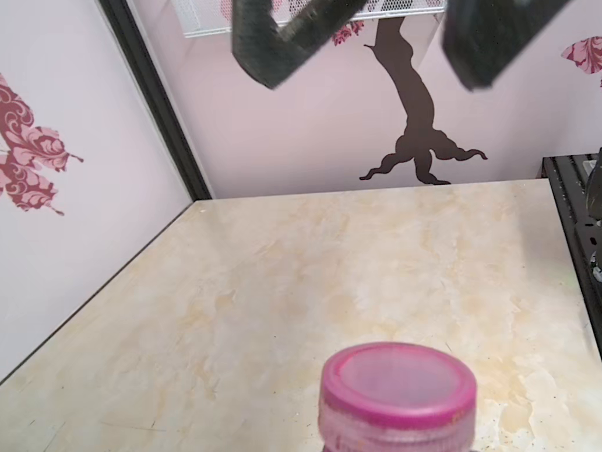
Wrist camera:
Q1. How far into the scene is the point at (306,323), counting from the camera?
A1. 49.0 cm

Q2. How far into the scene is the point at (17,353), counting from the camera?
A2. 63.0 cm

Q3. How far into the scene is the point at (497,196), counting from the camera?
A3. 60.0 cm

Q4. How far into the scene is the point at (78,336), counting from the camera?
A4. 61.3 cm

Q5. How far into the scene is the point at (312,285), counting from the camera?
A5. 55.2 cm

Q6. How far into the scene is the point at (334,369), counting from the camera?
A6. 8.5 cm

